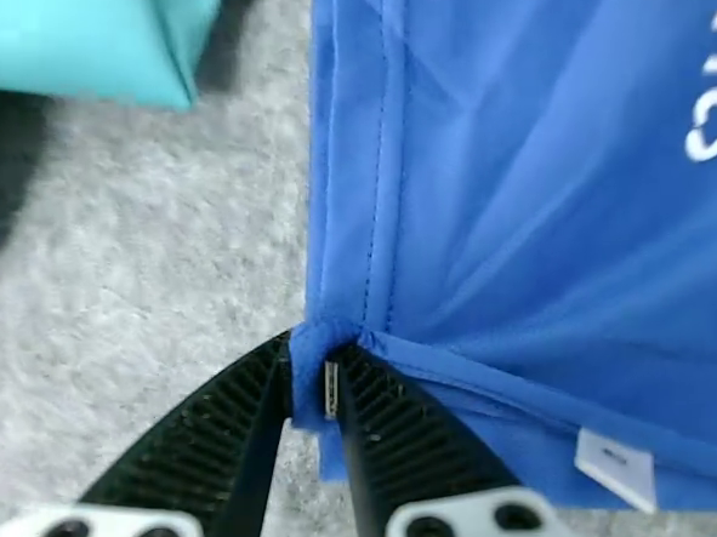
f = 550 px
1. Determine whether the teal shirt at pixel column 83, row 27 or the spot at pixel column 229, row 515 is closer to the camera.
the spot at pixel column 229, row 515
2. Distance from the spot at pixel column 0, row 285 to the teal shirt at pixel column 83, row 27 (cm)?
about 7.6 centimeters
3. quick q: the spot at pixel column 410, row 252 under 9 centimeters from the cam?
no
